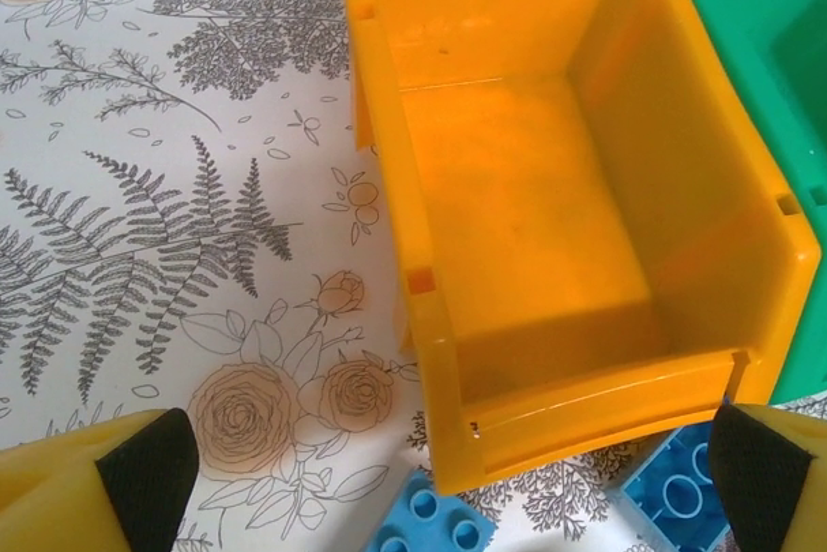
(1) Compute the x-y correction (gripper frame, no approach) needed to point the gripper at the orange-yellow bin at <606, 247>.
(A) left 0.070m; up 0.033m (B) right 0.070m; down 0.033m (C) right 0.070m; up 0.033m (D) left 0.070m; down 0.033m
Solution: (B) right 0.070m; down 0.033m
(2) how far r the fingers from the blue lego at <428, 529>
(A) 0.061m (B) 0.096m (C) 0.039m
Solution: (B) 0.096m
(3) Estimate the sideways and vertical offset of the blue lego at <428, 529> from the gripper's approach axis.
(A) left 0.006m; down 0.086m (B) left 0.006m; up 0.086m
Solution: (A) left 0.006m; down 0.086m
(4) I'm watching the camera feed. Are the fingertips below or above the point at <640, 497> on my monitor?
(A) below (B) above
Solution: (B) above
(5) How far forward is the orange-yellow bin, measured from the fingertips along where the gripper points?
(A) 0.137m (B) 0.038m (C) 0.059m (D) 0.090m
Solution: (A) 0.137m
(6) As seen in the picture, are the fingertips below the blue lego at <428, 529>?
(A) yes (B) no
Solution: (B) no
